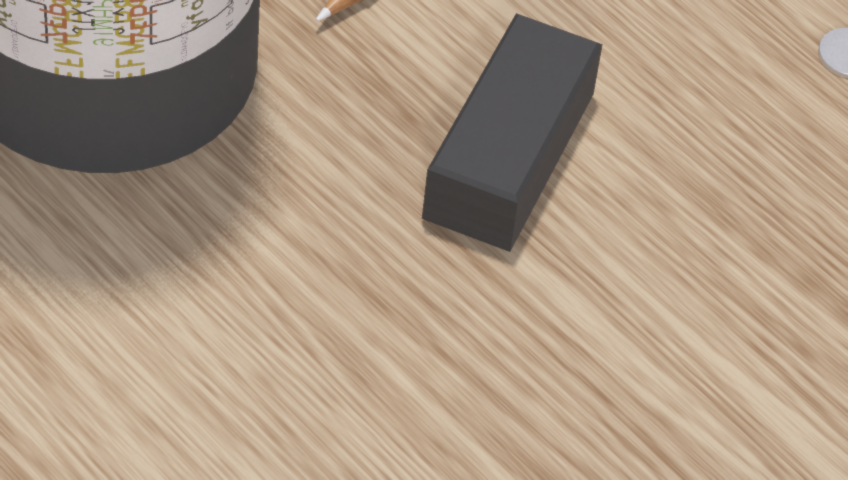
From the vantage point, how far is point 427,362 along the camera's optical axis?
2.495 ft

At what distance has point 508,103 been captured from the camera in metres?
0.788

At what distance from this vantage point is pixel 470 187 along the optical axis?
77.1 centimetres

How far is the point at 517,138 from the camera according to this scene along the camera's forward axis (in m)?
0.780

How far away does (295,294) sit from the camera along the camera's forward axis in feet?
2.531

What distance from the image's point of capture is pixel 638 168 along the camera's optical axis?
80.8 cm

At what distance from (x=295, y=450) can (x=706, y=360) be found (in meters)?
0.116

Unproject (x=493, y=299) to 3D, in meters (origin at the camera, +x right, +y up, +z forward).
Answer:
(0.019, -0.016, 0.775)

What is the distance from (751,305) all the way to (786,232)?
0.095 feet

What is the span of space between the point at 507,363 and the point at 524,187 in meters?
0.049

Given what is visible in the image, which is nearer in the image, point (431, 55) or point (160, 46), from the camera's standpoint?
point (160, 46)

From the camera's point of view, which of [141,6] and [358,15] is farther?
[358,15]

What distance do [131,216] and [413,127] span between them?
0.285 ft

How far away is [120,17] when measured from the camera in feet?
2.441

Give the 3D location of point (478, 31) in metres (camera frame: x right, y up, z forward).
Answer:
(0.016, 0.062, 0.837)

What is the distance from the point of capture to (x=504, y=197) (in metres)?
0.768

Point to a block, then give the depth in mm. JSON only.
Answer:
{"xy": [511, 132], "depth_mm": 781}
